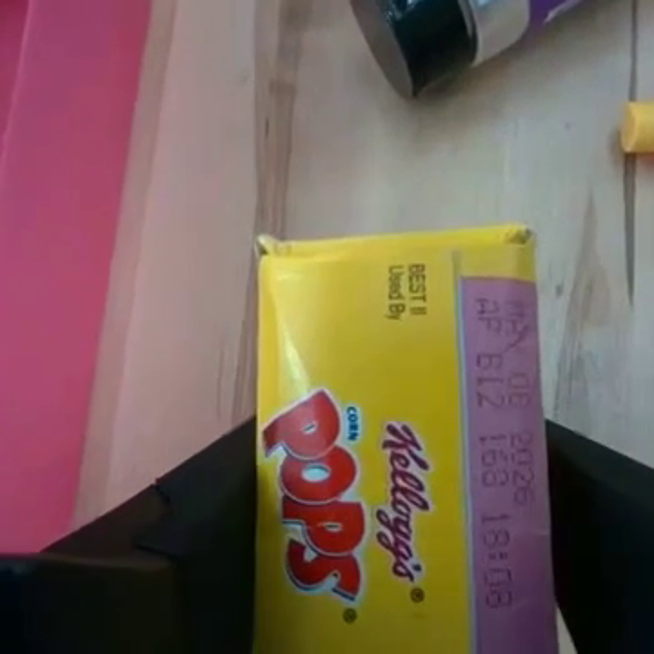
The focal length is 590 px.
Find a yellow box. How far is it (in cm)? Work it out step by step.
Position in the image: (404, 544)
Edge pixels: (258, 439), (542, 439)
Size in pixels = 542 - 258 = 284 px
Real size ≈ 3.7 cm
Depth = focal length · real size / size in pixels = 590 · 3.7 / 284 = 7.7 cm
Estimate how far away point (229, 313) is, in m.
0.214
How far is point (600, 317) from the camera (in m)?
0.193
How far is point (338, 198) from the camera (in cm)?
21.4
